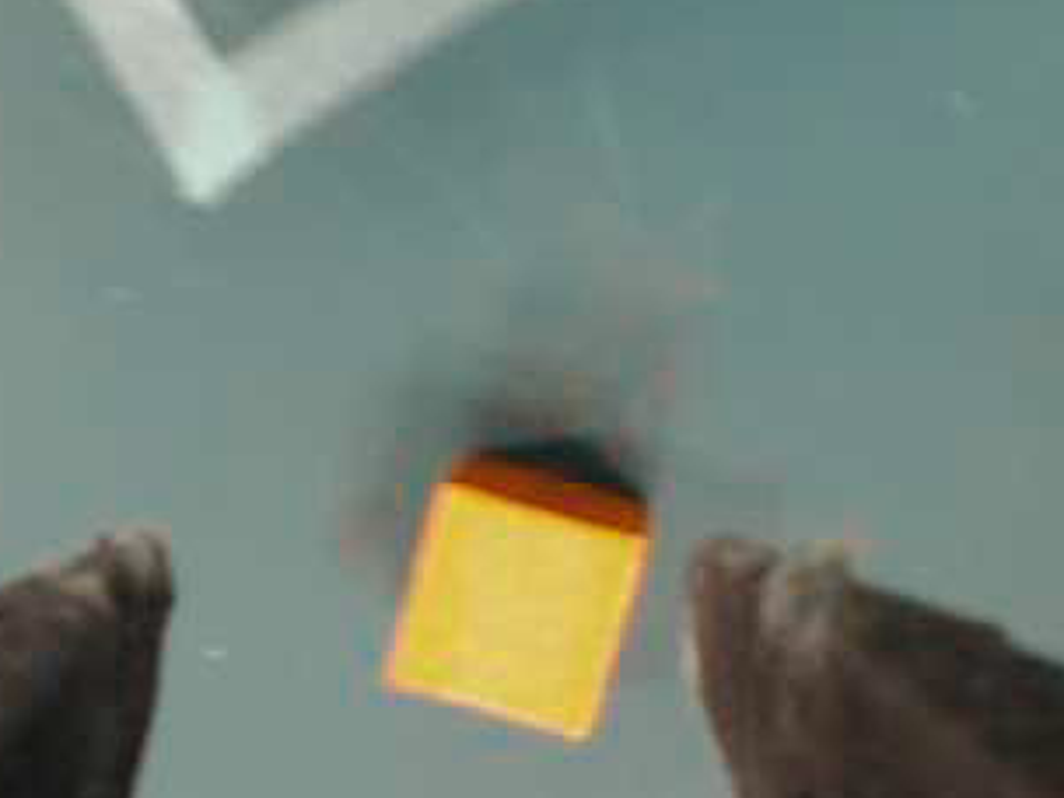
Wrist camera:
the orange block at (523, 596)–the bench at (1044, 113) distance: 9 cm.
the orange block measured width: 3 cm.
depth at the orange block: 28 cm.
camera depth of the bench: 28 cm.
